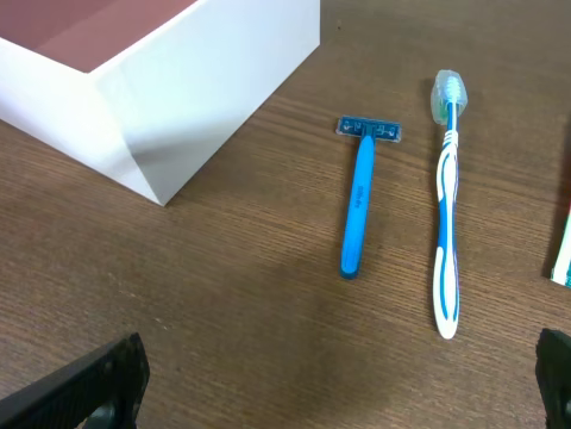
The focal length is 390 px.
Q1. In which direction, left or right, would the toothbrush at x=450, y=95 need to slide to be horizontally centred in this wrist-camera image? Return JSON.
A1. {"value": "left"}

Q2. Would the gripper fingertips be able to reach the blue razor at x=374, y=130 by moving at most 0.1 meters in a straight line? Return JSON.
A2. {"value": false}

Q3. Based on this camera view, which vertical direction (up or down) moves the gripper away from the toothbrush at x=450, y=95? Return JSON.
A3. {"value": "down"}

